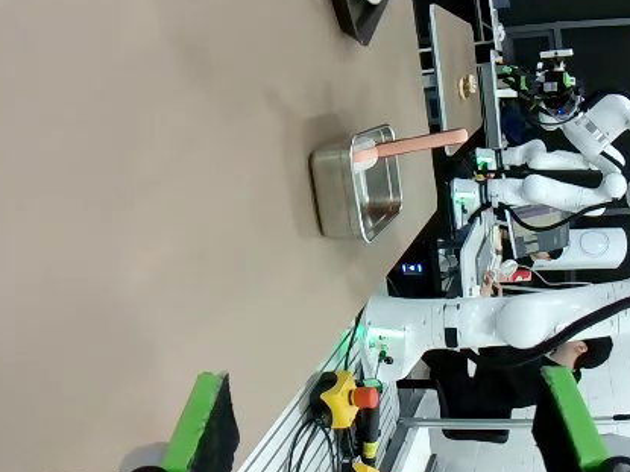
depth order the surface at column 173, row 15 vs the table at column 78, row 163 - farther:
The surface at column 173, row 15.
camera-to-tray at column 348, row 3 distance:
0.721m.
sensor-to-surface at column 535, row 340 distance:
0.976m.
